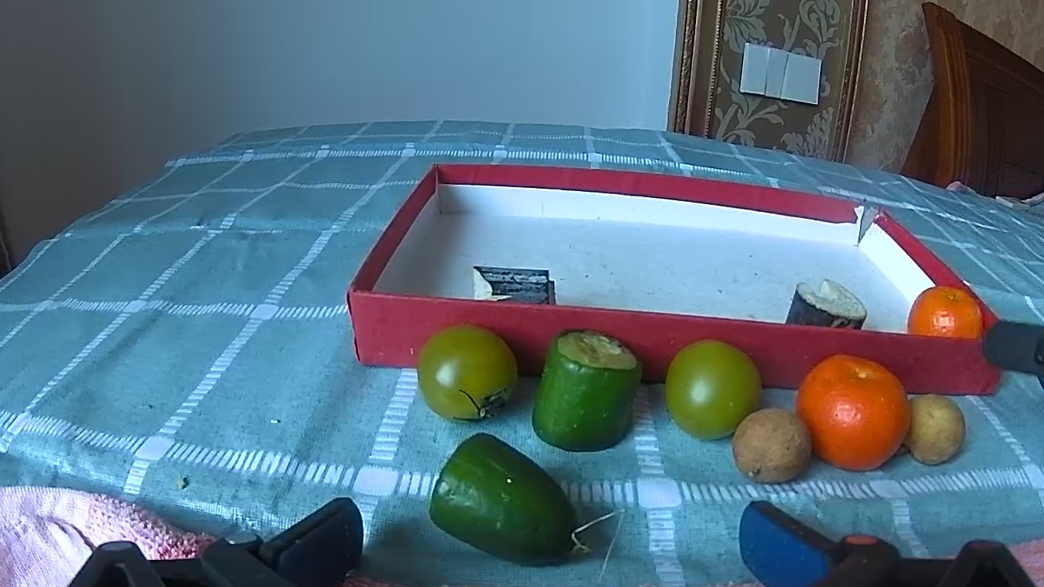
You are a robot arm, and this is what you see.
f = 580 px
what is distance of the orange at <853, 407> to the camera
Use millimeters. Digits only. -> 175
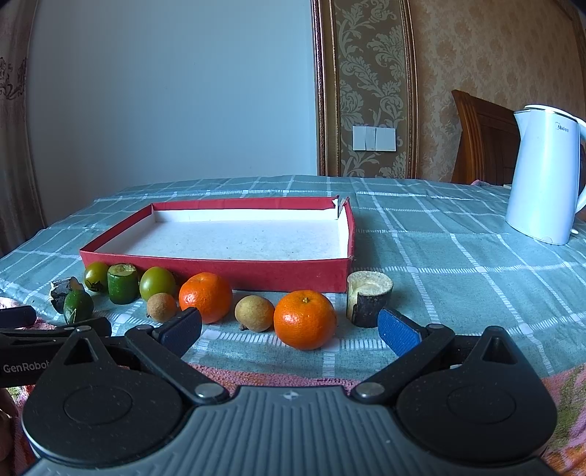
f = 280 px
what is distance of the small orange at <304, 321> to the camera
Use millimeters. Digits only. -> 166
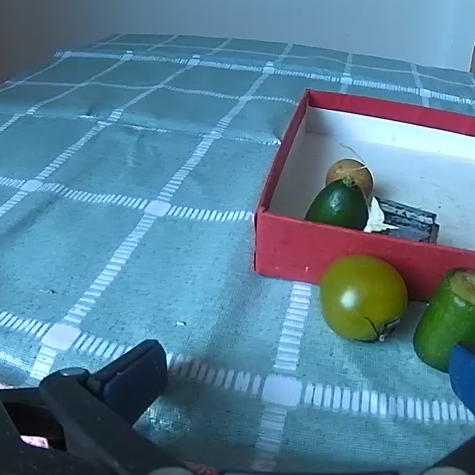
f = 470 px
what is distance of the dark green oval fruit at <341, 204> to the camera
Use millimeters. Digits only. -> 207
